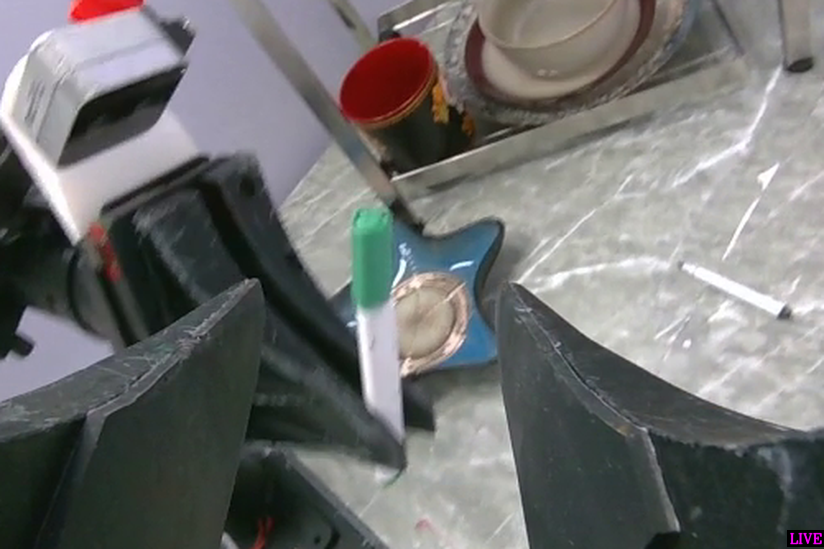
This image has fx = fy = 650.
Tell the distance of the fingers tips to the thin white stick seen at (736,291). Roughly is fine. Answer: About 423 mm
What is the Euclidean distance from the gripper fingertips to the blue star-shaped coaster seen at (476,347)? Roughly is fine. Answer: About 410 mm
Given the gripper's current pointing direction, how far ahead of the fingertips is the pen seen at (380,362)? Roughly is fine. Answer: About 19 mm
